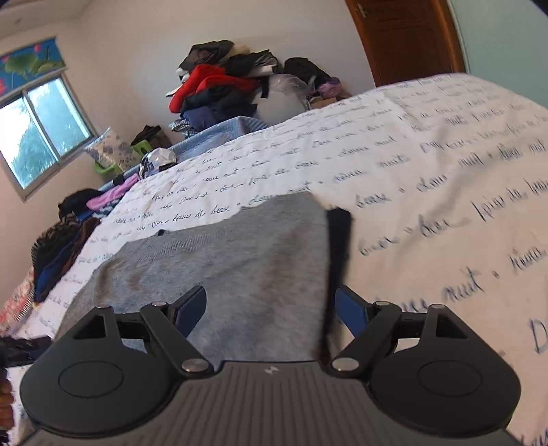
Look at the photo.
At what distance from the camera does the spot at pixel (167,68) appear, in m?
2.115
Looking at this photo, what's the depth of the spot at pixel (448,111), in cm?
31.6
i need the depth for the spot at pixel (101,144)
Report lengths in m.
1.976
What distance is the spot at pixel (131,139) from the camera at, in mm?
2545
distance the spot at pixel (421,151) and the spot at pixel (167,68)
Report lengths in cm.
273.3
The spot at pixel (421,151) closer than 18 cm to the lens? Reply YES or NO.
NO
